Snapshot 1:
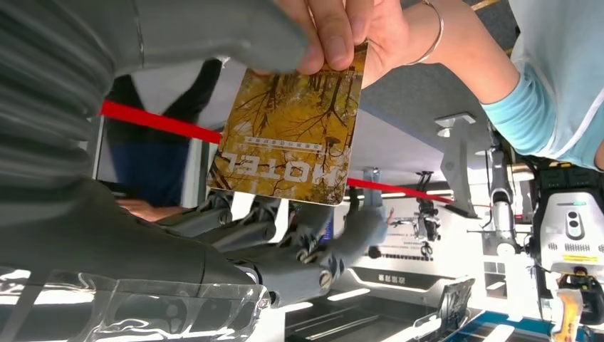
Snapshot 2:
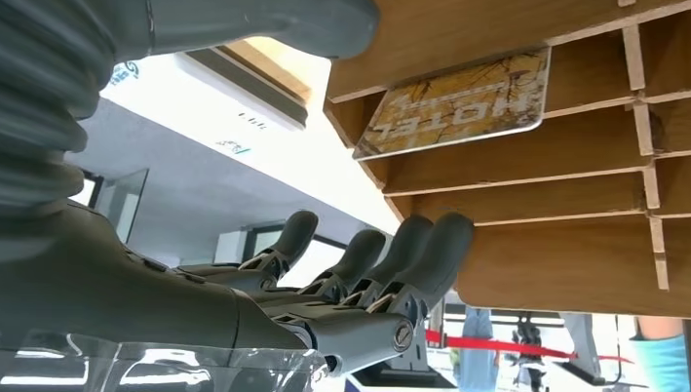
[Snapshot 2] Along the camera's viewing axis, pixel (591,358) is 305 centimetres out.
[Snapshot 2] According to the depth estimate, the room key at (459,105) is 11 centimetres from the camera.
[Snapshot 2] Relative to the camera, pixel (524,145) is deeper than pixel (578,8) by 5 centimetres.
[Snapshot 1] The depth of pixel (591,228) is 139 centimetres.
